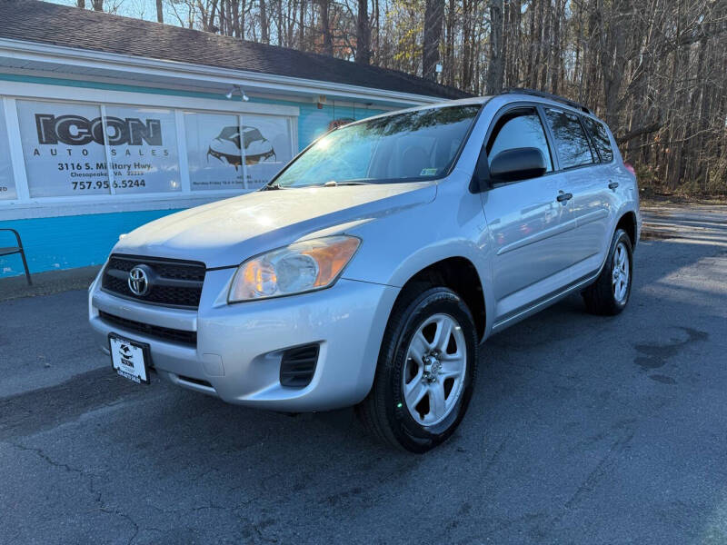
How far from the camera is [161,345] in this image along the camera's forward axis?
2201mm

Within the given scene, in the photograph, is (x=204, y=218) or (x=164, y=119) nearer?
(x=204, y=218)

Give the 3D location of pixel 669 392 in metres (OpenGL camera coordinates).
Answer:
(1.92, -0.76, -3.13)

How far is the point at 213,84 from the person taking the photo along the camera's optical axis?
8203mm

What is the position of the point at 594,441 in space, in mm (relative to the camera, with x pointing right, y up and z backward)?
(1196, -876, -2578)

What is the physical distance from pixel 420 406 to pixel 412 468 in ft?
0.99

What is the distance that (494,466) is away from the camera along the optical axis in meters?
2.40

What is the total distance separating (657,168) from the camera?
25.5m

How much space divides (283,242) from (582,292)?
139 inches

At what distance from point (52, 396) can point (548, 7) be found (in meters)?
21.0

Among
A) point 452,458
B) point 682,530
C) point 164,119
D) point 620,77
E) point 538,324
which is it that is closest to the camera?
point 682,530

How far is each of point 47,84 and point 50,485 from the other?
21.9 feet

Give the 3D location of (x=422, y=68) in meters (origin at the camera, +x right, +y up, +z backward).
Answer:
(2.65, 9.24, -22.58)

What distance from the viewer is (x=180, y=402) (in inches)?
124

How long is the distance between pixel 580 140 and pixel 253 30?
1001 inches

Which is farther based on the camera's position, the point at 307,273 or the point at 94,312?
the point at 94,312

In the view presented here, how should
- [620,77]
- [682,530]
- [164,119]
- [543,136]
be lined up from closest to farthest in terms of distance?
1. [682,530]
2. [543,136]
3. [164,119]
4. [620,77]

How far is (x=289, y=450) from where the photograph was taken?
260 centimetres

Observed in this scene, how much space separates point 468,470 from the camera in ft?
7.80

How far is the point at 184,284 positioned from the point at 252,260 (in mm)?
358

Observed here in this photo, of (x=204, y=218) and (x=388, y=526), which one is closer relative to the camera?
(x=388, y=526)

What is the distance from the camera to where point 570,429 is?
2.71m

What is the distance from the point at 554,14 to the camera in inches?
734
